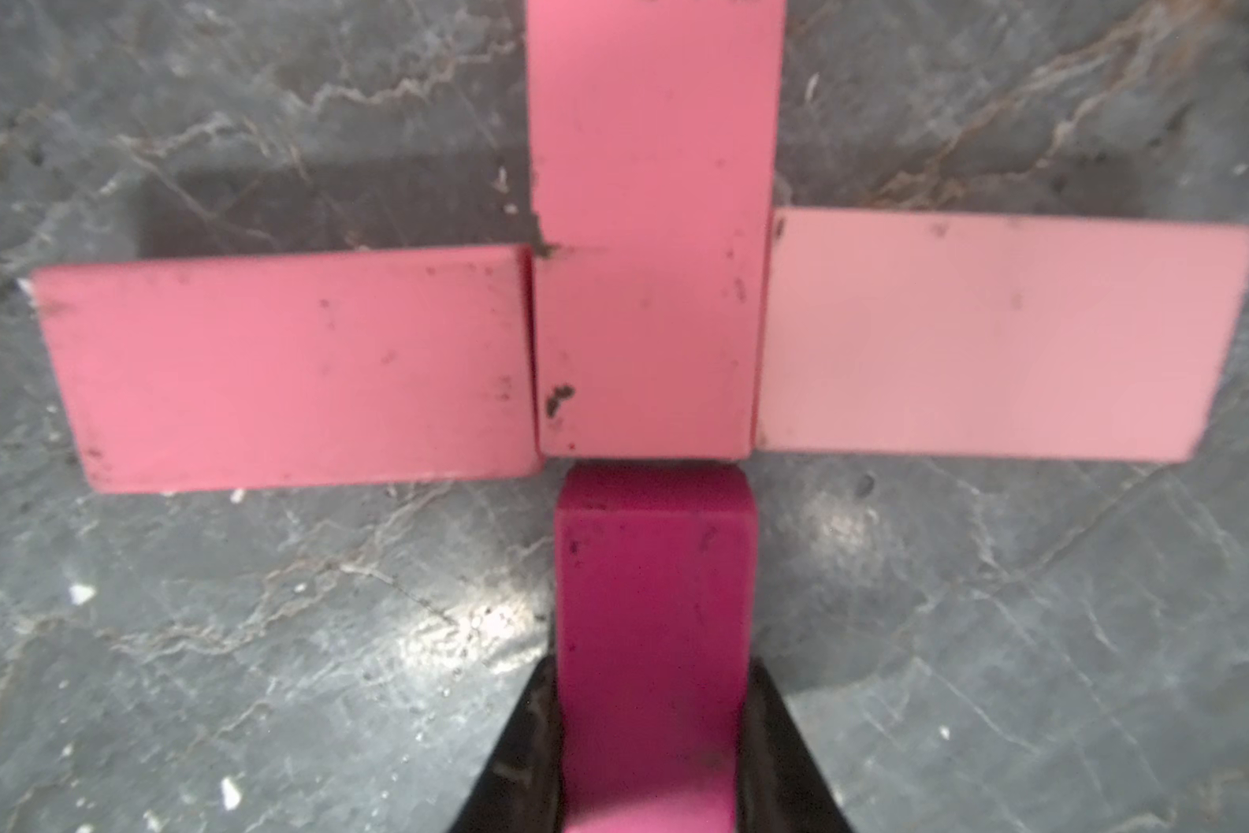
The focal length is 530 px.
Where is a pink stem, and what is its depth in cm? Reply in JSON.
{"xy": [652, 154], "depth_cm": 6.1}
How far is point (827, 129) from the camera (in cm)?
7.5
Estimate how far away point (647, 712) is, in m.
0.080
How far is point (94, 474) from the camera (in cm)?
7.0
